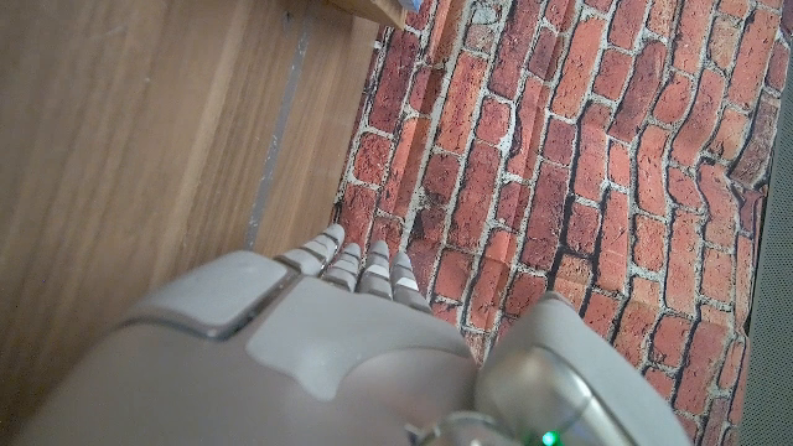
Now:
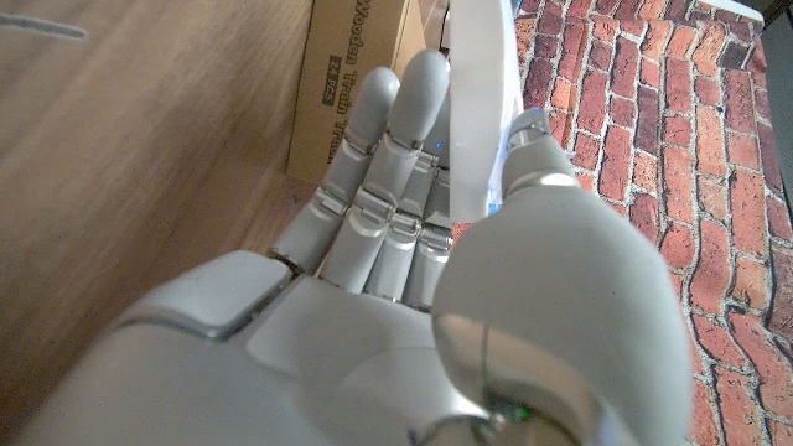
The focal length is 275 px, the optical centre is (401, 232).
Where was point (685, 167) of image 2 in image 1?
[705, 7]
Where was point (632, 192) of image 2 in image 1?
[643, 39]
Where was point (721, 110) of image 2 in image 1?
out of view
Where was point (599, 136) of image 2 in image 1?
out of view
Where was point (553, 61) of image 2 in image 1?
out of view
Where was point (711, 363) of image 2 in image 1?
[673, 207]
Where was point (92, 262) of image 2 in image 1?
[93, 14]
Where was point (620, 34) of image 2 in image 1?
out of view
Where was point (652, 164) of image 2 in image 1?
[671, 2]
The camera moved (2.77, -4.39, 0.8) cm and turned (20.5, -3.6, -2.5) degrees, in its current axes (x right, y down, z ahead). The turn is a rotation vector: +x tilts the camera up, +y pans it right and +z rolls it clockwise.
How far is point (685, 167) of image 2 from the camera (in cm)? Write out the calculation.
Same point in image 1: (705, 7)
Lens distortion: small, but non-square pixels can throw off triangulation
Depth by eye ~ 60.4 cm
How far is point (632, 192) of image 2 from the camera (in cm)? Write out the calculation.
Same point in image 1: (643, 39)
Lens distortion: small, but non-square pixels can throw off triangulation
Depth by eye ~ 58.2 cm
